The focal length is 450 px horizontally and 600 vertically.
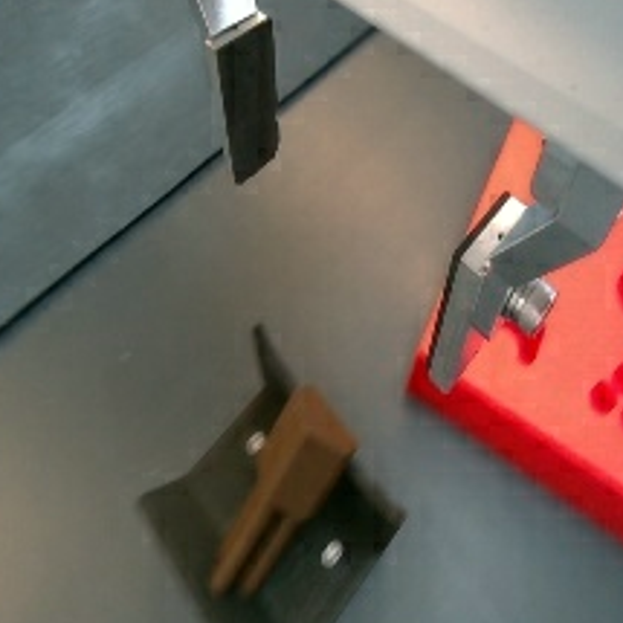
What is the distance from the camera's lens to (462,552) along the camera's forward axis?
29.3cm

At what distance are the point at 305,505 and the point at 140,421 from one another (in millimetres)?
151

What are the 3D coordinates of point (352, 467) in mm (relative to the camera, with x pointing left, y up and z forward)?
(-23, -67, 256)

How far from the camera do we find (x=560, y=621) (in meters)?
0.276

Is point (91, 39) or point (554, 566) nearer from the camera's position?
point (554, 566)

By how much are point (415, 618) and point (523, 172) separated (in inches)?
10.15

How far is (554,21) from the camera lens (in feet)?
0.209

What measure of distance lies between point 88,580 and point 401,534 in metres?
0.207

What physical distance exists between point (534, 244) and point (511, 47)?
0.115 ft

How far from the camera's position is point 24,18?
0.348 meters

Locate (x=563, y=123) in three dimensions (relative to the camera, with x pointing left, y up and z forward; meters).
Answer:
(-0.038, 0.021, 0.067)

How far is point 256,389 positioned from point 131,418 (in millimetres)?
92

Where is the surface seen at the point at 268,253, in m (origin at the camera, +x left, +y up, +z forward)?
(0.036, 0.036, 0.384)

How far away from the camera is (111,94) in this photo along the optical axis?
37.7cm

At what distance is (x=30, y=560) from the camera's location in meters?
0.296

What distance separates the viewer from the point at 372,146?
0.429 meters

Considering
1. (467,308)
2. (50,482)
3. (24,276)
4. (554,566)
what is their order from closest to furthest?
(467,308), (554,566), (50,482), (24,276)

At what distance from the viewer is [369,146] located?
16.88 inches

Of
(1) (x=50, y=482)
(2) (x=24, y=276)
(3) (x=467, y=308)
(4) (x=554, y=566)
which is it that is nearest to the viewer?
(3) (x=467, y=308)

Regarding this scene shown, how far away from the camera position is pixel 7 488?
314 mm

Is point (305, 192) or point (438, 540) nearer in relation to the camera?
point (438, 540)

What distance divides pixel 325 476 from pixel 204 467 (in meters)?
0.109

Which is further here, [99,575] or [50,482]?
[50,482]
